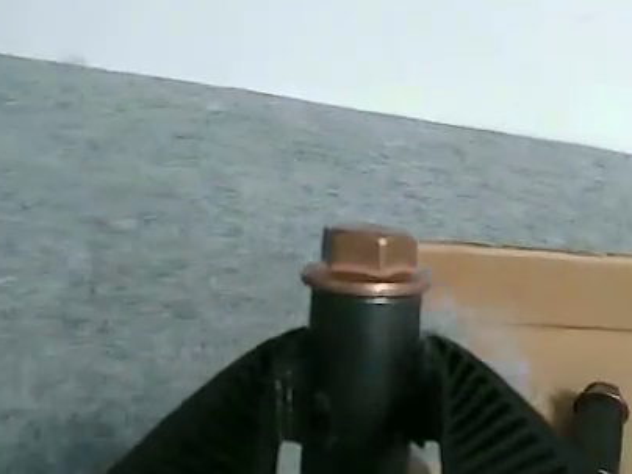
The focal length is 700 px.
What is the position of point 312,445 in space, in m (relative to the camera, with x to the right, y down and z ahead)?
(-0.001, 0.035, 0.120)

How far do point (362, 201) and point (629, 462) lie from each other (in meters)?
0.183

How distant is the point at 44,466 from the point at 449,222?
0.709ft

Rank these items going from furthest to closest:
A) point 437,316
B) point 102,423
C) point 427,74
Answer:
point 427,74
point 437,316
point 102,423

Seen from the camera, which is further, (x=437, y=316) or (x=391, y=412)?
(x=437, y=316)

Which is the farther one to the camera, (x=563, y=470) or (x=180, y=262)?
(x=180, y=262)

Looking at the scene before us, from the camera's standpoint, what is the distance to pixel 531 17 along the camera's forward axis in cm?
41.0

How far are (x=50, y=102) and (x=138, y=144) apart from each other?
67 millimetres

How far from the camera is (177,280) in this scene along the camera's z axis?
0.309 meters

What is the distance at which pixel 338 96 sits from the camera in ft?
1.495

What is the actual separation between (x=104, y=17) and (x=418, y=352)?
38.6cm

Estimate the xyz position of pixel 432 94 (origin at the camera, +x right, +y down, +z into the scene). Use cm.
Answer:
(7.5, -9.2, 44.7)

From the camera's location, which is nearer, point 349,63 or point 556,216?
point 556,216

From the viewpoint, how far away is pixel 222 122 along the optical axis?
42.5 cm

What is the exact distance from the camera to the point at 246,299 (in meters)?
0.304

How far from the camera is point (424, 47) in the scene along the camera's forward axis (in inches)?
16.90

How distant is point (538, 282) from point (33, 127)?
27.8 cm

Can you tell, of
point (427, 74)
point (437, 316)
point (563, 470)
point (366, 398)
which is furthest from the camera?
point (427, 74)

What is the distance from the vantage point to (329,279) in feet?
0.383

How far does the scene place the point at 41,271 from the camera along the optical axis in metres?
0.307

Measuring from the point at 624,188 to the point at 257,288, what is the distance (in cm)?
24.3

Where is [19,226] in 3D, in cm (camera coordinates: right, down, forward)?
(-12.9, -0.5, 33.0)

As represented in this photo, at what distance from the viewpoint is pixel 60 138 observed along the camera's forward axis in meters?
0.392
